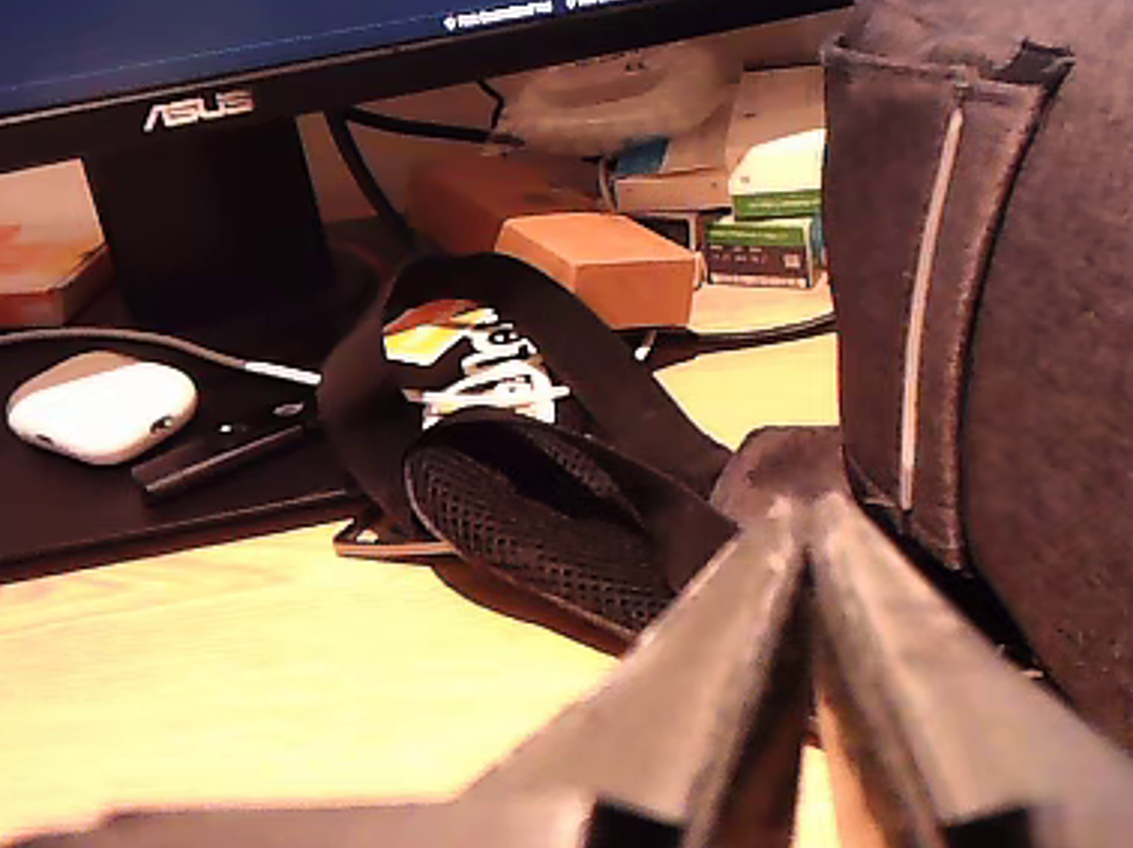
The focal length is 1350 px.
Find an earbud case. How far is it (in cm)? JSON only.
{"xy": [94, 400], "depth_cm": 50.4}
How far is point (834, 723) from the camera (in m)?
0.110
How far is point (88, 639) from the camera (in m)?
0.421
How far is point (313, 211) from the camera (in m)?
0.587
